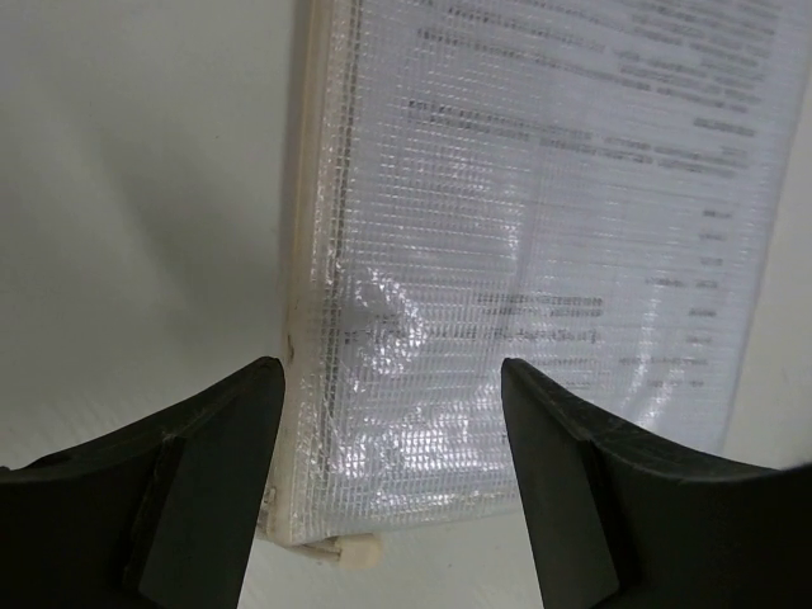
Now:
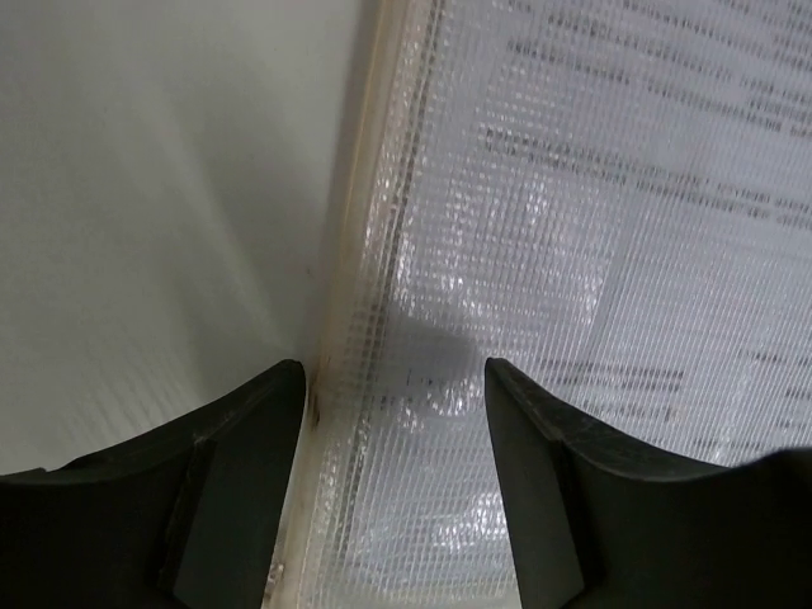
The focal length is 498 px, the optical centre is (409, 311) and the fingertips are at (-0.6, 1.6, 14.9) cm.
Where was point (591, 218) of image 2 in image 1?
[504, 170]
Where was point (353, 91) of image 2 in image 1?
[295, 75]
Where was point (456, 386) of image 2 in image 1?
[407, 319]
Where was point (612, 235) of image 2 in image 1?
[523, 183]
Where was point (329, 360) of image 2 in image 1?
[297, 302]
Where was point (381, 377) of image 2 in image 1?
[343, 315]
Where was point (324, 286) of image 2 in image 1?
[286, 238]
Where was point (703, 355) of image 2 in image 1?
[616, 283]
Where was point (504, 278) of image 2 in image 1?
[437, 224]
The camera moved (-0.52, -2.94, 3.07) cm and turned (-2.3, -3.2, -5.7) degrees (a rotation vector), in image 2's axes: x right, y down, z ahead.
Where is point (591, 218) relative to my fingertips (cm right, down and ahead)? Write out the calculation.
Same point in image 1: (504, 170)
Lens distortion: small
With the camera's turn undone = (504, 170) rotated by (2.3, 3.2, 5.7) degrees = (549, 158)
Disparity in y = 158 - 218 = -60 px
Pixels from centre = 158 - 311 = -153 px
Depth = (focal length * move down - pixels from centre * move ahead) / disparity = (498 * (-2.94) - (-153) * 3.07) / (-60) = (-1464.12 - (-469.71)) / (-60) = -994.41 / (-60) = 16.6 cm
Right of the camera = (x - centre x) * depth / focal length = (591 - 409) * 16.6 / 498 = 6.1 cm
Down from the camera = (y - centre y) * depth / focal length = (218 - 311) * 16.6 / 498 = -3.1 cm
Offset = (right, down, depth) - fingertips = (6.1, -3.1, 16.6) - (-0.6, 1.6, 14.9) = (6.7, -4.7, 1.7) cm
Would the fingertips close on that exact spot? no
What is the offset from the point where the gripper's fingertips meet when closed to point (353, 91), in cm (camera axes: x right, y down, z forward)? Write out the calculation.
Same point in image 1: (295, 75)
Lens distortion: small
With the camera's turn undone = (295, 75) rotated by (2.3, 3.2, 5.7) degrees = (347, 44)
Disparity in y = 44 - 91 = -47 px
Pixels from centre = 44 - 311 = -267 px
Depth = (focal length * move down - pixels from centre * move ahead) / disparity = (498 * (-2.94) - (-267) * 3.07) / (-47) = (-1464.12 - (-819.69)) / (-47) = -644.43 / (-47) = 13.7 cm
Right of the camera = (x - centre x) * depth / focal length = (353 - 409) * 13.7 / 498 = -1.5 cm
Down from the camera = (y - centre y) * depth / focal length = (91 - 311) * 13.7 / 498 = -6.1 cm
Offset = (right, down, depth) - fingertips = (-1.5, -6.1, 13.7) - (-0.6, 1.6, 14.9) = (-0.9, -7.7, -1.2) cm
Would the fingertips close on that exact spot? no
